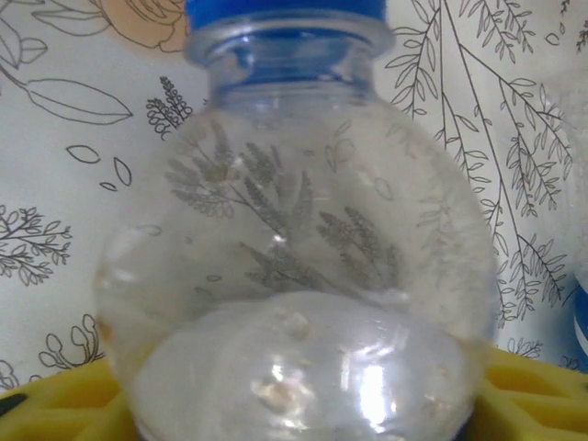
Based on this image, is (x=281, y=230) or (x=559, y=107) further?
(x=559, y=107)

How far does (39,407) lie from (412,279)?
0.080 meters

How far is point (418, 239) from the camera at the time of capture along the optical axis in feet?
0.292

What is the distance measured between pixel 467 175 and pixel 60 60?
108 millimetres

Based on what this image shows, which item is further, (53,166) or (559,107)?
(559,107)

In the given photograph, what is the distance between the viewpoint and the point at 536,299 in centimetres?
12.3

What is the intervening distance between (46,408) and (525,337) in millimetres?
140

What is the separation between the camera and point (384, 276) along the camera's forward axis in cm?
8.5

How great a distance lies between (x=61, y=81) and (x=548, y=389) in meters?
0.116

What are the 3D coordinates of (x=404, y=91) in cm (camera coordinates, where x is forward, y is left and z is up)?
(9.7, -2.9, 3.5)

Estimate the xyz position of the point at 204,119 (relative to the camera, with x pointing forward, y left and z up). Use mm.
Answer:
(83, 22, 23)

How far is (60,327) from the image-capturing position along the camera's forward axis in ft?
0.279

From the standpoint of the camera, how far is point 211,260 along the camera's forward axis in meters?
0.079

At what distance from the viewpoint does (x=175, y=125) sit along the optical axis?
0.083m

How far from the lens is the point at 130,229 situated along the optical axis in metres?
0.083

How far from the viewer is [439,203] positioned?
97 millimetres

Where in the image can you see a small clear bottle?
[294,276]
